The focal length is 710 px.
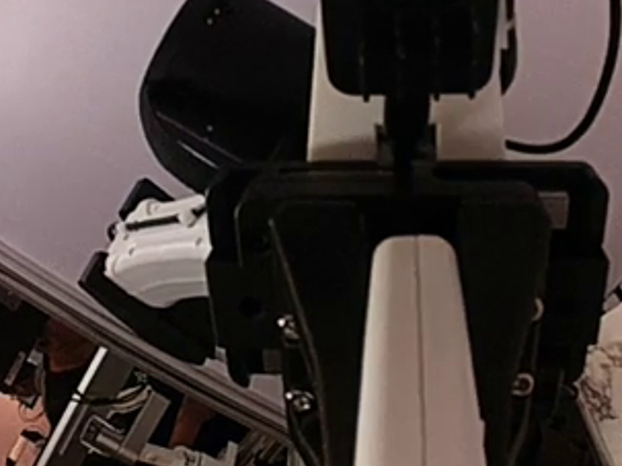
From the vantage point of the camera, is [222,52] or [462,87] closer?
[462,87]

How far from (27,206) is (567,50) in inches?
23.03

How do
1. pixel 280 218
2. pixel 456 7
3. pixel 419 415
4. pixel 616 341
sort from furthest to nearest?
pixel 616 341
pixel 280 218
pixel 456 7
pixel 419 415

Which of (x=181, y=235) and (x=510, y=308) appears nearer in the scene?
(x=510, y=308)

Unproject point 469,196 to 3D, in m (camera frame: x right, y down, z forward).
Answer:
(0.035, -0.008, 0.156)

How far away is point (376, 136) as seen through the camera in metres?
0.18

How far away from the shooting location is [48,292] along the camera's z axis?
0.77 meters

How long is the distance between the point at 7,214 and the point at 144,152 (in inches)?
7.32

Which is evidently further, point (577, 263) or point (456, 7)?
point (577, 263)

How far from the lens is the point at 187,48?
0.23 meters

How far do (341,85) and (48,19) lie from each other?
596 mm

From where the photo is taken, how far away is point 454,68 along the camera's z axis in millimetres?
140

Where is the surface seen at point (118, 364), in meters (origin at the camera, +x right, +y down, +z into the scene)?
(-0.265, 0.179, 0.938)

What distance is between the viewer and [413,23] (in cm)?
13.5

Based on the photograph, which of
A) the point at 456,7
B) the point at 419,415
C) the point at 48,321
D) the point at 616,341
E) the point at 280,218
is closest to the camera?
the point at 419,415

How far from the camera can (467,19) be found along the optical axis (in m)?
0.13

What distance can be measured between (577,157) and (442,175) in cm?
56.1

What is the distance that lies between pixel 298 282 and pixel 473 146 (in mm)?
61

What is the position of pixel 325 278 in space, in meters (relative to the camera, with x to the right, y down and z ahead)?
(0.003, 0.009, 0.142)

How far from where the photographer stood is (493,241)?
0.477 ft

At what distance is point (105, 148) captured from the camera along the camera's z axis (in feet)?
2.31

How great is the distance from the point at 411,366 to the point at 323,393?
31 mm

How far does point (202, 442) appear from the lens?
1485 millimetres
